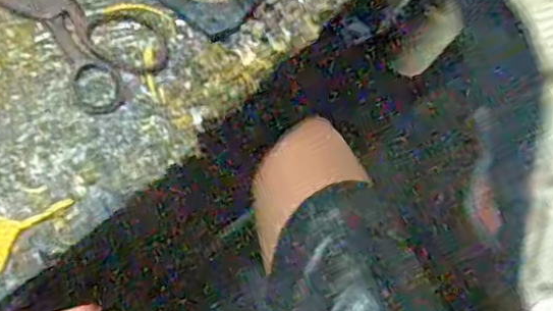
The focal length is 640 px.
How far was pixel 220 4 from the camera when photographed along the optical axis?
1.396ft

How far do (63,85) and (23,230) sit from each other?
3.90 inches

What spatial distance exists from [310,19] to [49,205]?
0.216m

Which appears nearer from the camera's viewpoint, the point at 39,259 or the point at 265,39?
the point at 39,259

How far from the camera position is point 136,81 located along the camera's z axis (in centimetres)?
42.7

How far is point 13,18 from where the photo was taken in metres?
0.434

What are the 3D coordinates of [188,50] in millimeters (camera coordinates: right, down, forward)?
(-61, -72, 434)

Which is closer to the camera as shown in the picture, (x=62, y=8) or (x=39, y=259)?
(x=39, y=259)

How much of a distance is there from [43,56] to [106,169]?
9.3 centimetres

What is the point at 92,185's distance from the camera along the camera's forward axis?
41.1cm

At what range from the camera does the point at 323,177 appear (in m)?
0.582

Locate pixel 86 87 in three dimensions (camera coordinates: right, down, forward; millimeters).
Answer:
(-130, -46, 426)

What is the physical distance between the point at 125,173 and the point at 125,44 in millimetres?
90

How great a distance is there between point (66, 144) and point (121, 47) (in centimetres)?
7.6

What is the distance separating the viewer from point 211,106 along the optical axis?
433mm

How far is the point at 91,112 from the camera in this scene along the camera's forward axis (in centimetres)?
42.1

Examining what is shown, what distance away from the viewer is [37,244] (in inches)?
15.63

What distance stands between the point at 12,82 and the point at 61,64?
35mm

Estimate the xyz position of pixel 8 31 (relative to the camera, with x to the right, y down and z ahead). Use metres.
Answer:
(-0.190, -0.087, 0.432)

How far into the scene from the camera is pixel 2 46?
0.430 metres
